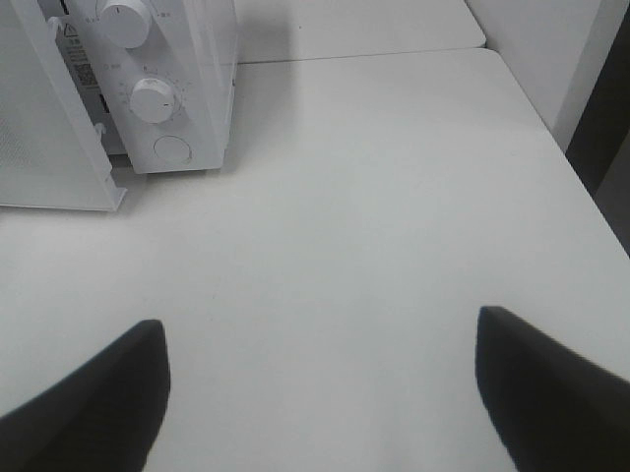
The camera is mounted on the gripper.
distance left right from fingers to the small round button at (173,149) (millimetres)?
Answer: Left: 139mm.
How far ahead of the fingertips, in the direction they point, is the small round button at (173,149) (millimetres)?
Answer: 399mm.
